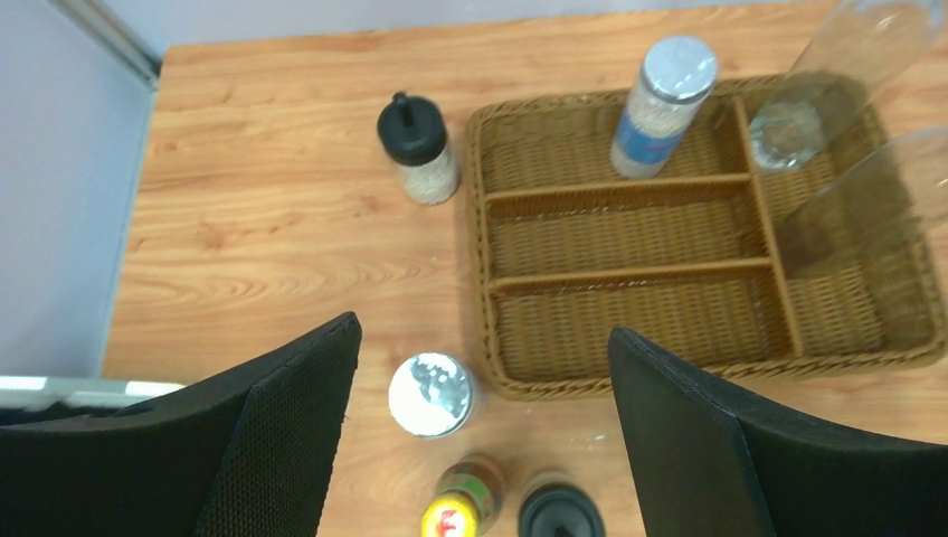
Does the end effector have to travel left to line up with the silver-lidded shaker? Answer: yes
The sauce bottle and the black-lidded jar, which one is more close to the robot fingers? Reply in plain English. Answer: My pick is the sauce bottle.
What's the along-axis gap between the gripper tips and the silver-lidded shaker? I need it in centimeters. Reply in plain English. Answer: Still 6.6 centimeters.
